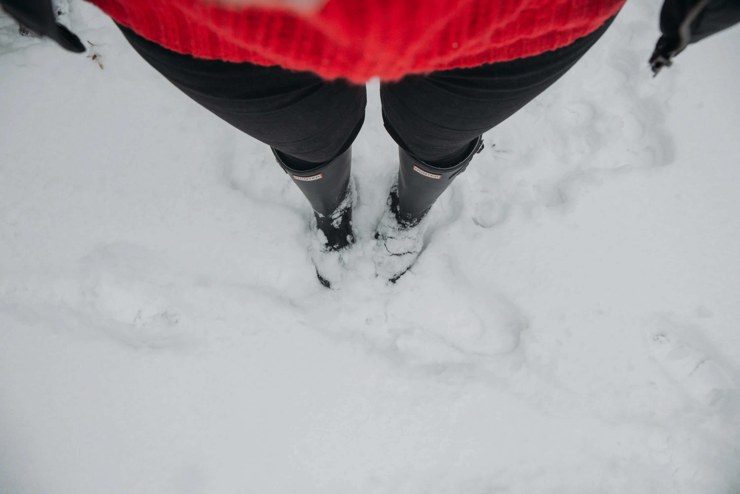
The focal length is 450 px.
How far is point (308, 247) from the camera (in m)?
1.011
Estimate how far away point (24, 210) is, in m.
0.992
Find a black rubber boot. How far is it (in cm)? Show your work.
Position in the image: (327, 196)
Edge pixels: (274, 148), (346, 246)
Span in pixels = sqrt((346 - 274)^2 + (246 - 148)^2) = 122 px
Actual span: about 22.0 cm
Depth = focal length * actual span / span in pixels = 450 * 22.0 / 122 = 81.1 cm
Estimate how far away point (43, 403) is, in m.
0.934
